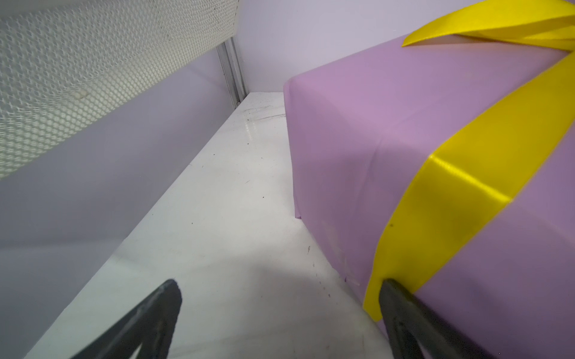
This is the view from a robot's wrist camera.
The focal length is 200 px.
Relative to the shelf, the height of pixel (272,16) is 120 millimetres.
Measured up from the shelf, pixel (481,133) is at 133 millimetres.
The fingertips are 74 millimetres off the shelf.
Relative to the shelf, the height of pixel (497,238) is 121 millimetres.
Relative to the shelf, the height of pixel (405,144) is 130 millimetres.
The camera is 175 millimetres above the shelf.
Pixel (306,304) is 0 millimetres above the shelf.
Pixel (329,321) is 0 millimetres above the shelf.
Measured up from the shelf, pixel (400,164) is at 124 millimetres.
